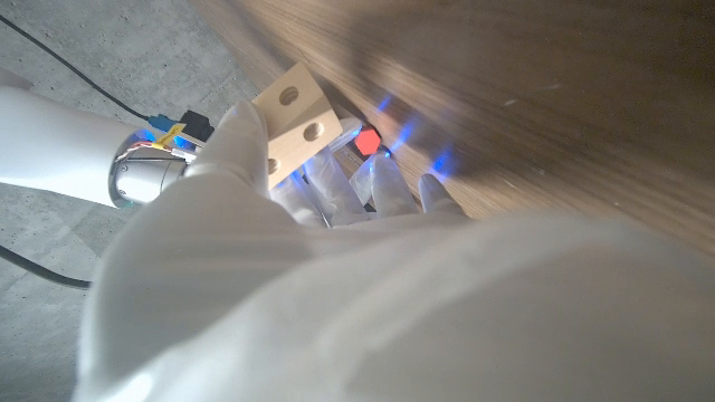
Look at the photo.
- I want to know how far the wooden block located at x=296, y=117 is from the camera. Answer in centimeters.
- Around 13.1cm
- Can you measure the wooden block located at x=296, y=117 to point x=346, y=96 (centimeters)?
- Around 12.3cm
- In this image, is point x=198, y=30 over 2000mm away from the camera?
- No
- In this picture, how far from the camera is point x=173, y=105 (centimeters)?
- Around 72.5cm
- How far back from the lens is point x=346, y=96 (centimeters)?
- Around 23.8cm
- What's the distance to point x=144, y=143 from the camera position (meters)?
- Around 0.216m
